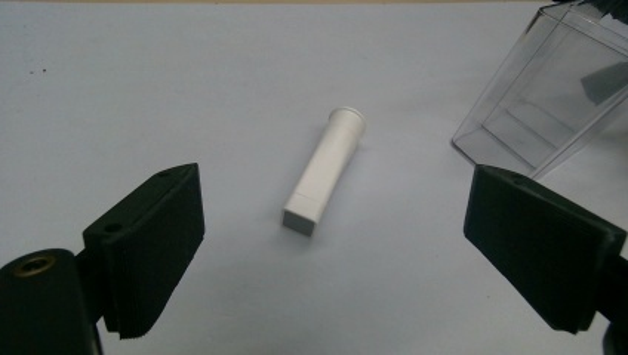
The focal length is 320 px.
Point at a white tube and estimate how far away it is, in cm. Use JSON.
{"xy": [326, 169], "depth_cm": 18.5}
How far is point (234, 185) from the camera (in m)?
0.195
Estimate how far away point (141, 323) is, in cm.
6.9
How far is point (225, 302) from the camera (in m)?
0.152
